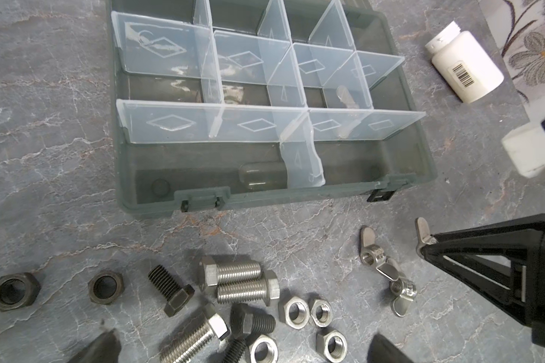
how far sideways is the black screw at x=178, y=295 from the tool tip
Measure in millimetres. Left 43 millimetres
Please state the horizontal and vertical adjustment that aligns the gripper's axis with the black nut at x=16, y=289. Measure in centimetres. Left 14.8 centimetres; down 3.4 centimetres
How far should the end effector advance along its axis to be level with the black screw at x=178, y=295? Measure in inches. 2.6 inches
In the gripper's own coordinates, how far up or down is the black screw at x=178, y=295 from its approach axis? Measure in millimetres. Down 46 millimetres
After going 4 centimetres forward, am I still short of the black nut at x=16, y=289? Yes
